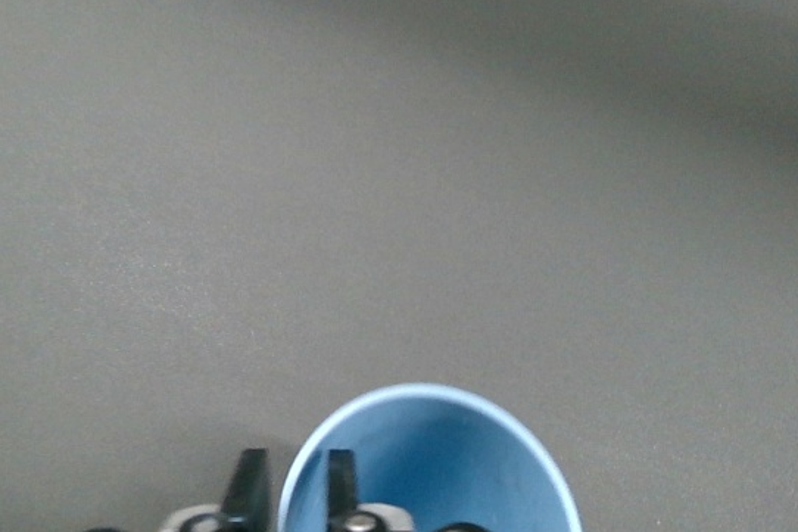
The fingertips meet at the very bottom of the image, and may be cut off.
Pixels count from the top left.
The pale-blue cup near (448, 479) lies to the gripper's right.
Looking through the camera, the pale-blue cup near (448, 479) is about 8 inches away.
